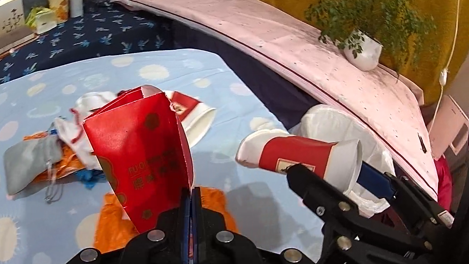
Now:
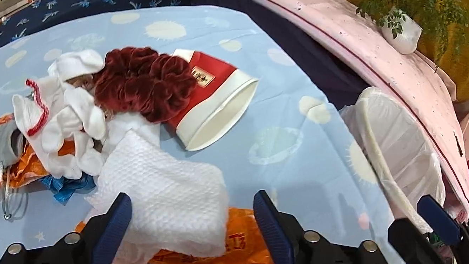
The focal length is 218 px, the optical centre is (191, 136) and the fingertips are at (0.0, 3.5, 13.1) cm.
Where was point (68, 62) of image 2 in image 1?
[93, 99]
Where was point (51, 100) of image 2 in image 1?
[83, 122]
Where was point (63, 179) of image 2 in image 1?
[92, 170]
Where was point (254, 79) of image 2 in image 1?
[211, 108]
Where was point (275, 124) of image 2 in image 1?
[231, 137]
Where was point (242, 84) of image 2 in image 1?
[201, 112]
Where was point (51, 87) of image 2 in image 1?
[83, 114]
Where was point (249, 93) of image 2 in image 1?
[208, 118]
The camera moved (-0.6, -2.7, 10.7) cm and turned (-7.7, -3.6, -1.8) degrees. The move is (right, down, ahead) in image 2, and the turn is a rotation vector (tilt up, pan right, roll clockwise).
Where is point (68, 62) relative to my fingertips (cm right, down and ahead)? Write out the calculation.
Same point in image 1: (93, 99)
Lens distortion: too large to triangulate
Depth by eye ≈ 15.7 cm
Right of the camera ≈ -10.5 cm
Down from the camera ≈ -6.3 cm
Offset = (right, down, depth) - fingertips = (-10.5, -6.3, 15.7) - (0.0, 3.5, 13.1) = (-10.5, -9.8, 2.6) cm
Would closing now pinch that exact spot? no
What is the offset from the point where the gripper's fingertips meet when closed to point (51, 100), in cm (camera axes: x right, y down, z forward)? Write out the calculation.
Same point in image 1: (83, 122)
Lens distortion: too large to triangulate
Depth by eye ≈ 13.9 cm
Right of the camera ≈ -10.7 cm
Down from the camera ≈ -2.7 cm
Offset = (right, down, depth) - fingertips = (-10.7, -2.7, 13.9) - (0.0, 3.5, 13.1) = (-10.7, -6.2, 0.8) cm
Would closing now pinch that exact spot? no
